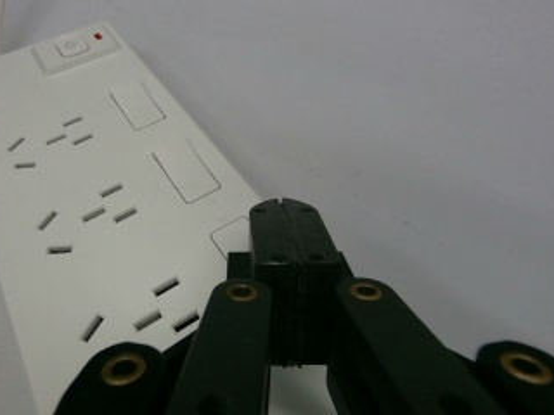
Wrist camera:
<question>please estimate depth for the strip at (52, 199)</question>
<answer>126mm</answer>
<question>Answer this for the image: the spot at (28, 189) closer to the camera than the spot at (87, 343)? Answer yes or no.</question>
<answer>no</answer>
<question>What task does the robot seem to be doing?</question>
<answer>Possibly pressing a power strip switch</answer>
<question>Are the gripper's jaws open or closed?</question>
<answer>The gripper is closed.</answer>
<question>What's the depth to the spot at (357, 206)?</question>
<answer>158mm</answer>
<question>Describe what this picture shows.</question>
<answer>A black gripper is in front of a white power strip with several sockets and switches, lying on a plain pale grey surface.</answer>
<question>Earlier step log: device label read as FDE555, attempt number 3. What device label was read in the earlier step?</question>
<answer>The device label was read as FDE555.</answer>
